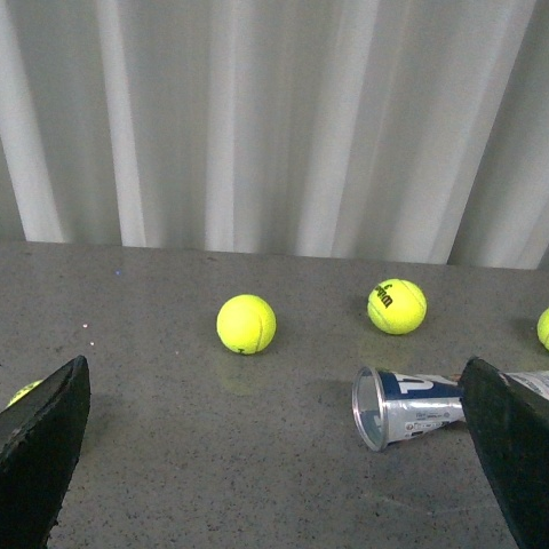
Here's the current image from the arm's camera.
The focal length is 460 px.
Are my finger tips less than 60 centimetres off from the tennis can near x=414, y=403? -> yes
